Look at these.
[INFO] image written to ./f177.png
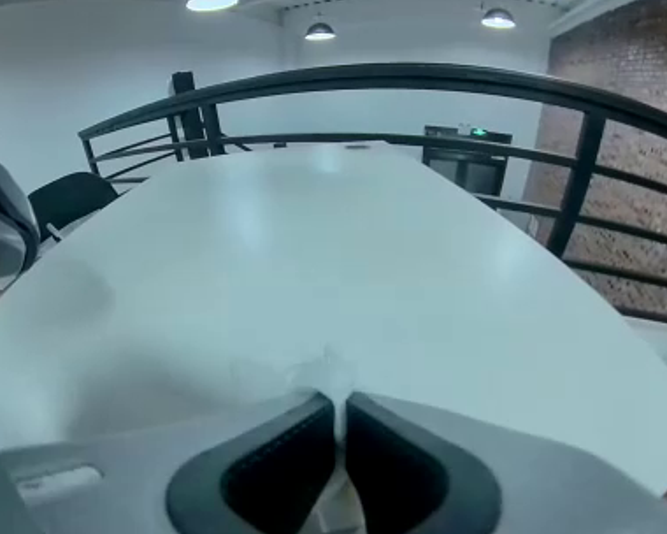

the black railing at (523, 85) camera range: 55.7 centimetres
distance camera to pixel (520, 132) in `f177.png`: 447.3 centimetres
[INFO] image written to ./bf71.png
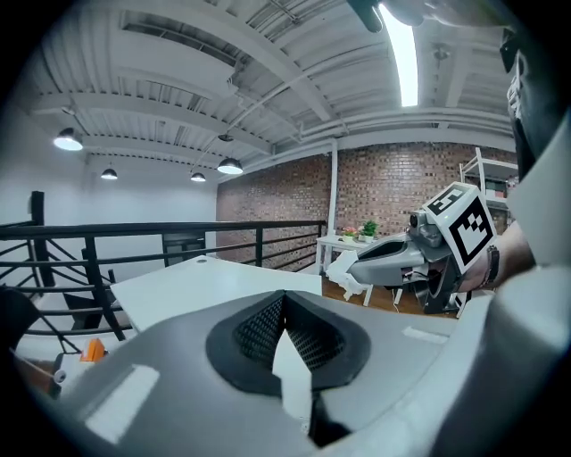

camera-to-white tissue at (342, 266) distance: 16.8 centimetres
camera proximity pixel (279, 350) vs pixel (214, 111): Pixel (279, 350)
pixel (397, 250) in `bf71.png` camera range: 16.2 centimetres
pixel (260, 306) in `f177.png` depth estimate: 18.1 centimetres
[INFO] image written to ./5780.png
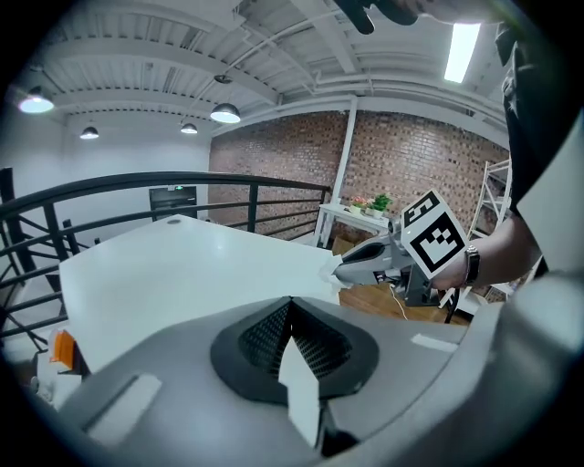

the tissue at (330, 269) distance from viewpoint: 22.0 centimetres
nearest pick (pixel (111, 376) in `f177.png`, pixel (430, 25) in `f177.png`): Pixel (111, 376) in `f177.png`
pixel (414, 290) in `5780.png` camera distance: 13.9 centimetres
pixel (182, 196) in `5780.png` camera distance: 458.3 centimetres
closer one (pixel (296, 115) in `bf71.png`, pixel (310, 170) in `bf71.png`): Pixel (296, 115) in `bf71.png`
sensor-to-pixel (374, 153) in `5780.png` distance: 181.0 centimetres
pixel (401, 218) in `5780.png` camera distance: 16.5 centimetres
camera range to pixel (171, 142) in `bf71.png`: 275.4 centimetres
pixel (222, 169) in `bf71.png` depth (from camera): 244.6 centimetres
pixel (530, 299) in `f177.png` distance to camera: 16.7 centimetres
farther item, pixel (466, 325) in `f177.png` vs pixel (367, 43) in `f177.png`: Pixel (367, 43) in `f177.png`
